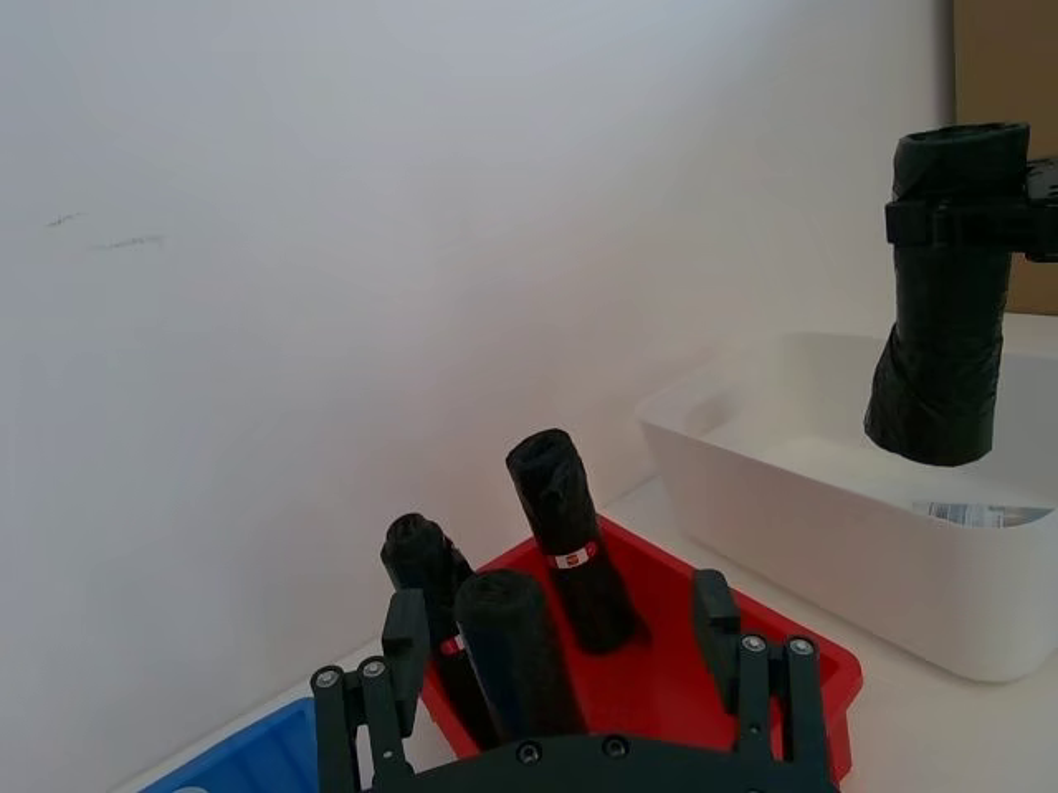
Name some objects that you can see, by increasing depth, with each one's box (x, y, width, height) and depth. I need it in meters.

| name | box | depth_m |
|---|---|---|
| blue plastic bin | [142, 699, 175, 94] | 0.388 |
| red plastic bin | [422, 517, 441, 264] | 0.413 |
| white plastic bin | [640, 334, 418, 347] | 0.610 |

